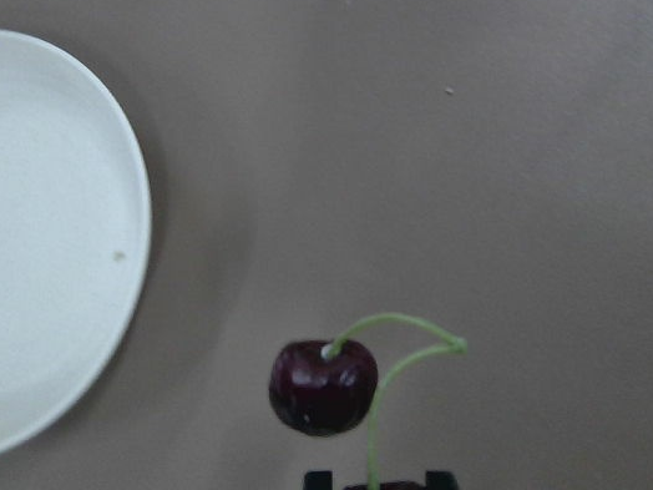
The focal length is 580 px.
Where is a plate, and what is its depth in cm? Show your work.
Pixel: (41, 196)
Edge pixels: (39, 40), (39, 432)
Apparent span = 432 - 40 = 392 px
True span: about 17.9 cm
Distance from the camera = focal length * true span / apparent span = 580 * 17.9 / 392 = 26.5 cm
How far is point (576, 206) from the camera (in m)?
0.25
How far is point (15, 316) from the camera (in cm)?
27.9
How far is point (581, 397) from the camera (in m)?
0.23
